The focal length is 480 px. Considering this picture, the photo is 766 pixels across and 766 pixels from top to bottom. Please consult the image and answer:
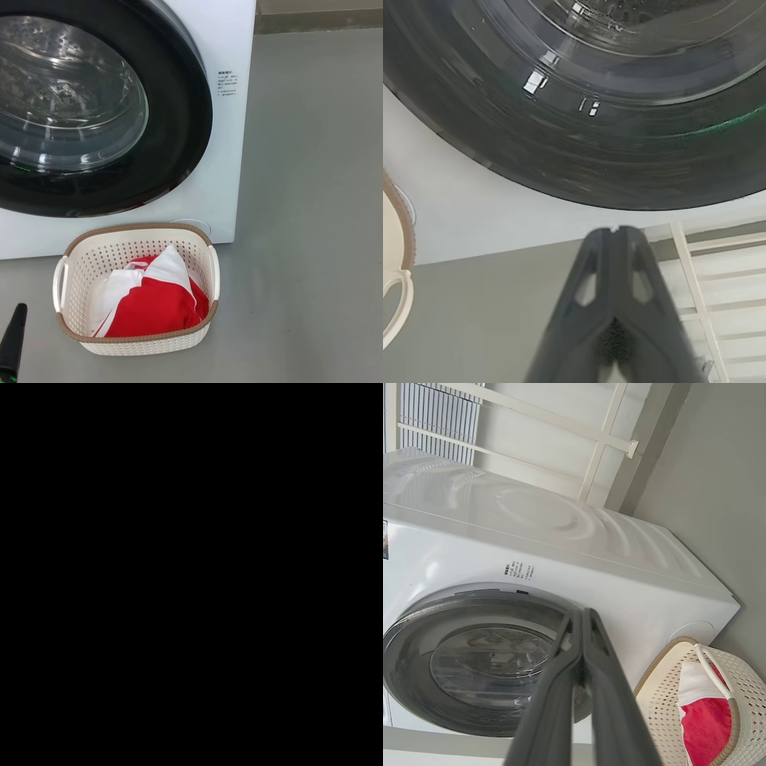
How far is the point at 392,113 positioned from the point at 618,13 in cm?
25.0

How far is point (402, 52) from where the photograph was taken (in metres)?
0.423

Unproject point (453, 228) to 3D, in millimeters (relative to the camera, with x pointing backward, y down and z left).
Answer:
(-559, 42, 138)

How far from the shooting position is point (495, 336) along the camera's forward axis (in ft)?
3.354

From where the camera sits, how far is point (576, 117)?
48.0 cm

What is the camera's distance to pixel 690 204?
45.0cm

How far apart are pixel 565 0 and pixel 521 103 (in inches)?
4.15

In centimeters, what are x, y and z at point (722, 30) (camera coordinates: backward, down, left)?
(-42.2, -14.7, -13.5)

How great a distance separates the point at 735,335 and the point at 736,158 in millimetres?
1925

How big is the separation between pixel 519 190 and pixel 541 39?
0.157 m

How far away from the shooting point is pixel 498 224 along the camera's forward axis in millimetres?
543

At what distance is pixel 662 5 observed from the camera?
43.4cm

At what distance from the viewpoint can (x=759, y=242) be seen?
1.891 meters

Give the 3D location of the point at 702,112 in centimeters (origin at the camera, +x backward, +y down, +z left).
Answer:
(-45.0, -7.6, -12.4)

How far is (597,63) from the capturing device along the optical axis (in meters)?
0.471

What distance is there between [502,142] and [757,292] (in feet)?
6.096

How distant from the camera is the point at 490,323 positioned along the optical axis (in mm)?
1012

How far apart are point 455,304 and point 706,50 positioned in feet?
2.206
